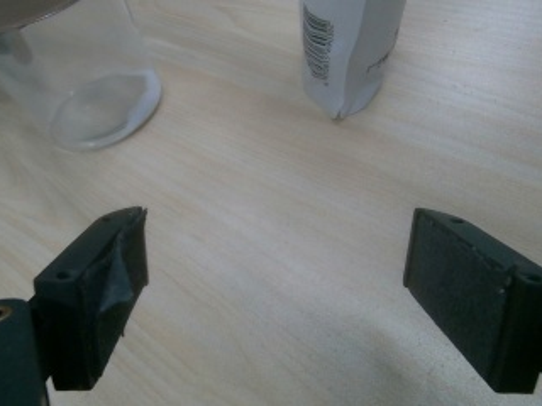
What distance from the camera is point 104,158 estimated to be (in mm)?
204

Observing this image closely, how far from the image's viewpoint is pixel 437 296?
0.293 feet

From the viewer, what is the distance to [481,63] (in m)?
0.21

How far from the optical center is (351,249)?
15.5cm

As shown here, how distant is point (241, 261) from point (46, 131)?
0.14 m

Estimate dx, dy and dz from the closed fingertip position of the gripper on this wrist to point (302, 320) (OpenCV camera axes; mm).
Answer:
(12, 38, 27)

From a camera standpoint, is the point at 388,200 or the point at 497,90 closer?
the point at 388,200

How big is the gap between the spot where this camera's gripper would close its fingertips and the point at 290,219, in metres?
0.06

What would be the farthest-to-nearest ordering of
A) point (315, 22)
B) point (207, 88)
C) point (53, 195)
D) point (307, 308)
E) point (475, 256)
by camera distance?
point (207, 88) → point (53, 195) → point (315, 22) → point (307, 308) → point (475, 256)

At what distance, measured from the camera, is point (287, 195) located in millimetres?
174

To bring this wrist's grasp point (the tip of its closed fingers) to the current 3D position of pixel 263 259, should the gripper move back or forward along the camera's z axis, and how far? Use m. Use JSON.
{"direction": "forward", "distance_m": 0.044}

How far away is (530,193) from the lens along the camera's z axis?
0.16m

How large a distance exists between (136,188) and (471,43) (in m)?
0.21

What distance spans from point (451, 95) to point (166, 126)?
0.16 meters

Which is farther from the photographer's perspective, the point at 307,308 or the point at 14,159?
the point at 14,159

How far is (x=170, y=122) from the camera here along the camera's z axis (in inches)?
8.44

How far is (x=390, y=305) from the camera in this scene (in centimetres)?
14.0

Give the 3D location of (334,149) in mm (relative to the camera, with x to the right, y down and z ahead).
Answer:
(31, -27, 187)

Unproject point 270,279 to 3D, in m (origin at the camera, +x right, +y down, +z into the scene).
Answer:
(-0.001, 0.031, 0.151)

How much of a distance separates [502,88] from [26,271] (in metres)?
0.25

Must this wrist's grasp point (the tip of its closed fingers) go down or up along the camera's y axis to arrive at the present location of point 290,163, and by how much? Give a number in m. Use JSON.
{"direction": "up", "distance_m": 0.026}

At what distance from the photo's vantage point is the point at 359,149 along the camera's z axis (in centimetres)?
18.6

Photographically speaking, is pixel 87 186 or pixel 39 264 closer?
pixel 39 264

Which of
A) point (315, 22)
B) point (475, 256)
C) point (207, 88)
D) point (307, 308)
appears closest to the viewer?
point (475, 256)

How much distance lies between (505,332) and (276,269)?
92 millimetres

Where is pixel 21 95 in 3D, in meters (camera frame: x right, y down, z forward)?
(-0.126, -0.054, 0.175)

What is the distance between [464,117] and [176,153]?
14.8 cm
